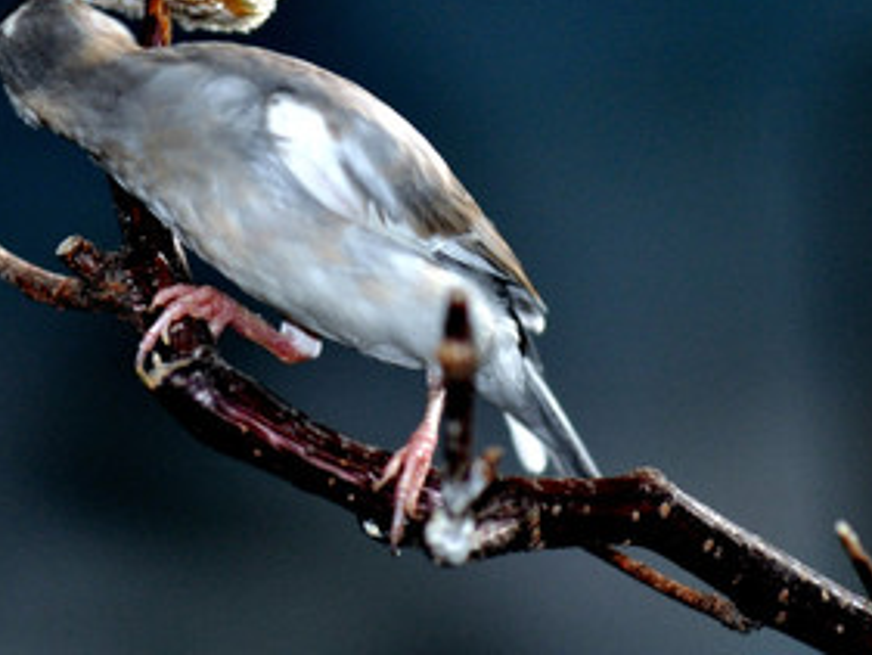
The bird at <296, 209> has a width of 6.7 cm.
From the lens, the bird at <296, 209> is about 37.3 cm away.
